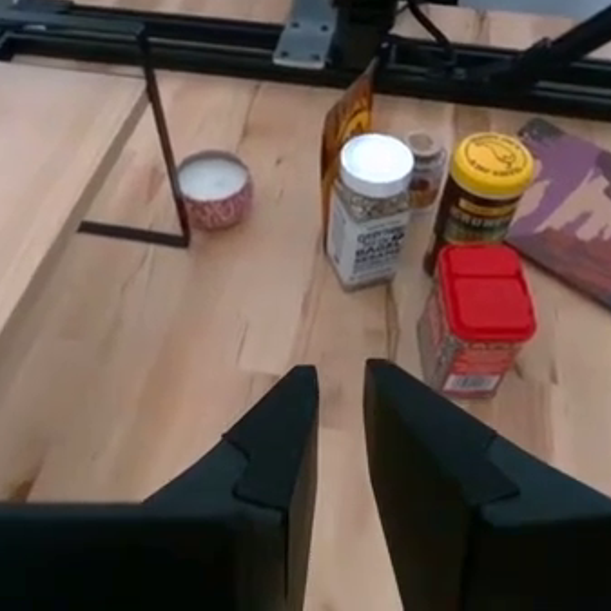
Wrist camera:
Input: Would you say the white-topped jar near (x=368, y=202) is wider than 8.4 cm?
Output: No
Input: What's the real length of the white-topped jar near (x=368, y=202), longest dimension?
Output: Probably 10.9 cm.
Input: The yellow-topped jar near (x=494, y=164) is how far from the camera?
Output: Estimated at 35.3 cm.
